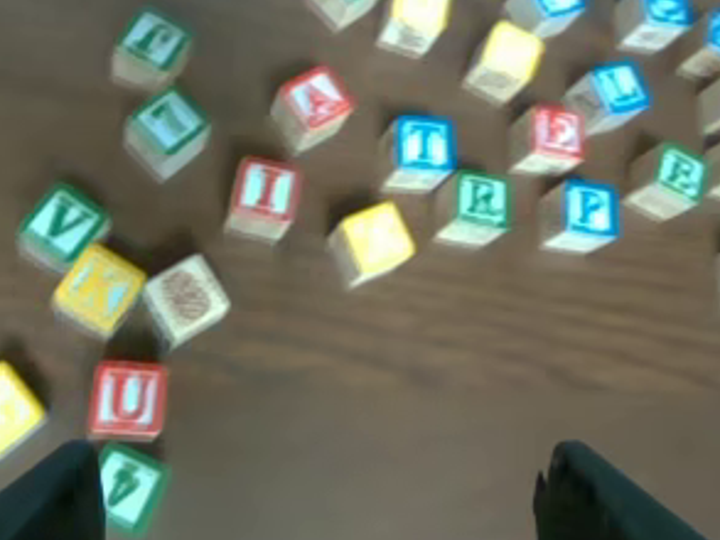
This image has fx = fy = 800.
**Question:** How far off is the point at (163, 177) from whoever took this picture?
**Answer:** 404 millimetres

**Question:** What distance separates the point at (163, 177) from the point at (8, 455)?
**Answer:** 150 millimetres

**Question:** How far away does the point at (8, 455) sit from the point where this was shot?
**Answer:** 356 millimetres

